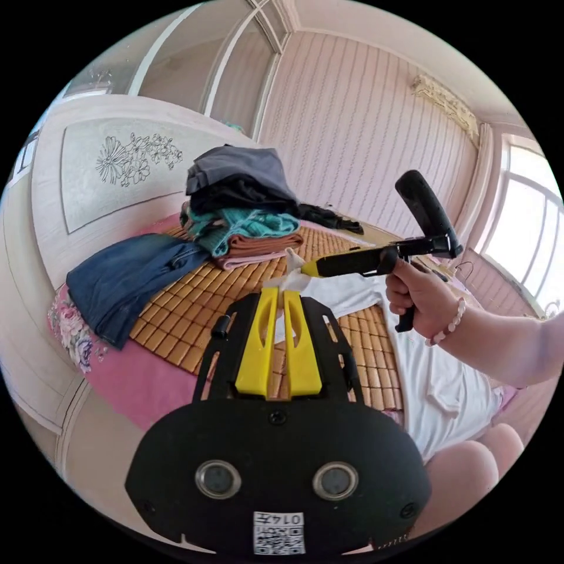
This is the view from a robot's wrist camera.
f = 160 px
* **the spot at pixel <356, 194> camera range (cm):** 176.4
* **the spot at pixel <158, 313> camera range (cm):** 30.2
* **the spot at pixel <175, 415> camera range (cm):** 4.1
* **the spot at pixel <200, 183> camera range (cm):** 30.6
* **the spot at pixel <158, 403> camera range (cm):** 17.5
* **the spot at pixel <383, 398> camera range (cm):** 24.1
